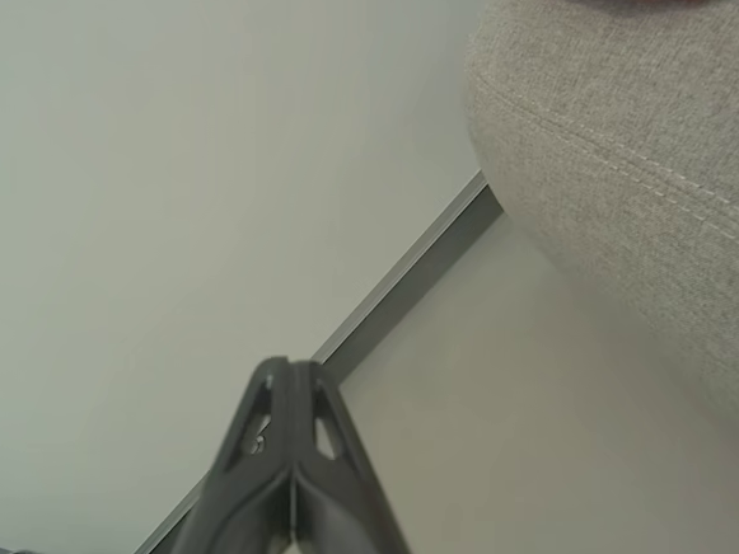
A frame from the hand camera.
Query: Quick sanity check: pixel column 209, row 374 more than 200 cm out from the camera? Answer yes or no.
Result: No.
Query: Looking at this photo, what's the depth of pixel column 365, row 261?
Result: Estimated at 74.4 cm.
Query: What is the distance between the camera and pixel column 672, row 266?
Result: Maybe 24.3 cm.
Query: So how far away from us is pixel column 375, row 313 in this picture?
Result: It's roughly 87.1 cm from the lens.
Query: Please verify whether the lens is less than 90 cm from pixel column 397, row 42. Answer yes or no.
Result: Yes.
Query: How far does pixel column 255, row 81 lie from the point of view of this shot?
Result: 60.7 cm.
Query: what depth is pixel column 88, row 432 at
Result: About 72.9 cm from the camera.
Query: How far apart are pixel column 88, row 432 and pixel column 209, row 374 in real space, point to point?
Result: That's roughly 17.2 cm.
